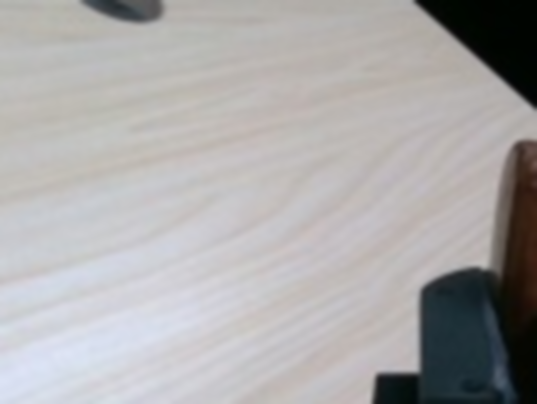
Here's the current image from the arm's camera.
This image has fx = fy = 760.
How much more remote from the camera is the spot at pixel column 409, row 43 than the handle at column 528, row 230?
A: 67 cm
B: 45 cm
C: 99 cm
B: 45 cm
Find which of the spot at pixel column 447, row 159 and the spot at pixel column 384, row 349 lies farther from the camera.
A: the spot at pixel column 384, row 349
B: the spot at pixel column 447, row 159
B: the spot at pixel column 447, row 159
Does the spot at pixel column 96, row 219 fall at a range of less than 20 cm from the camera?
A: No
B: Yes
A: No
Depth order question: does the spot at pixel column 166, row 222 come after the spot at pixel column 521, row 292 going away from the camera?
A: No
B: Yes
B: Yes
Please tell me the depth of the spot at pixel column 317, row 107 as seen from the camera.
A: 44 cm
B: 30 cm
A: 44 cm
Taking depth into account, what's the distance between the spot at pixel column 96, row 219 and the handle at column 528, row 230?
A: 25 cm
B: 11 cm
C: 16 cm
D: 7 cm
A: 25 cm
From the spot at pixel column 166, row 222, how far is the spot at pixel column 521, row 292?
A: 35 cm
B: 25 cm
B: 25 cm
